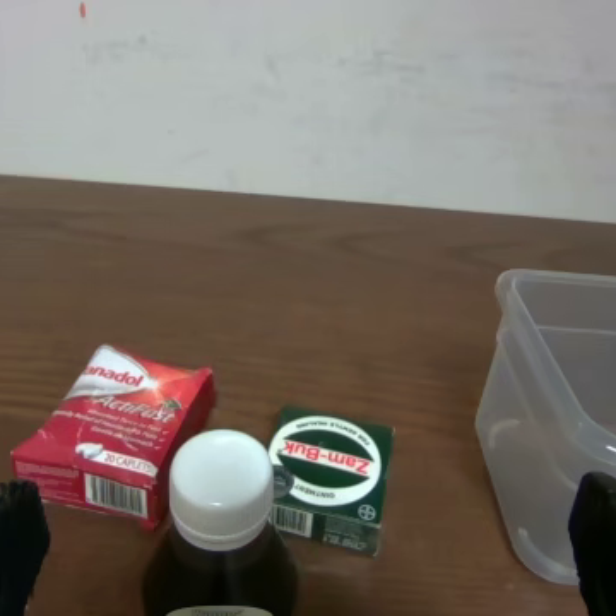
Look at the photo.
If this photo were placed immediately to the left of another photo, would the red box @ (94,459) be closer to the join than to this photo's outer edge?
no
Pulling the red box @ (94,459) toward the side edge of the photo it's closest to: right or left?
left
